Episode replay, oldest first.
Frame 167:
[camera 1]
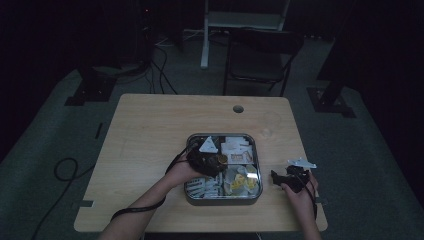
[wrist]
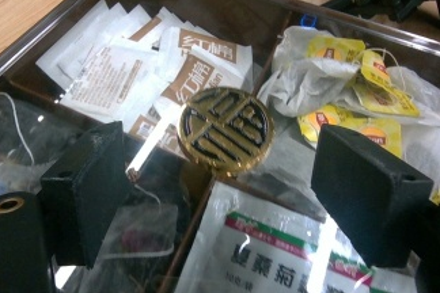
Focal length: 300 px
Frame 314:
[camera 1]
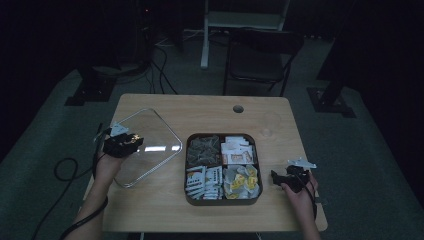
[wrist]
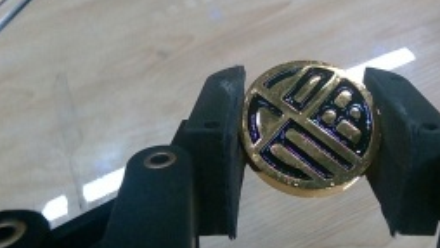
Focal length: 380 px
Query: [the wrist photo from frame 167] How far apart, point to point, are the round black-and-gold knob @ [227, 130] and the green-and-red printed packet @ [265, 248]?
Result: 5.4cm
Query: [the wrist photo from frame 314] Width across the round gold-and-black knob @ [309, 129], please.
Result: 3.2cm
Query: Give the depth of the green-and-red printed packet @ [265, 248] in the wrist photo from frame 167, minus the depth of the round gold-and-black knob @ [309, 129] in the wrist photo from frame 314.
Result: 2.9cm
